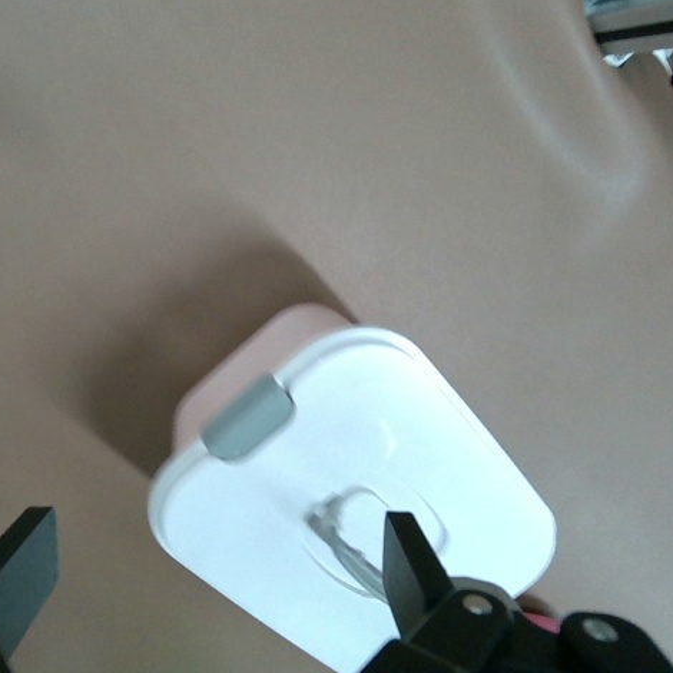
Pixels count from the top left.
Moving straight along its axis, the tool tip reaches the level of the lid located at (272, 507) after 0.24 metres.
Compared with the fingertips, the lid located at (272, 507) sits off to the side by 0.02 metres right.
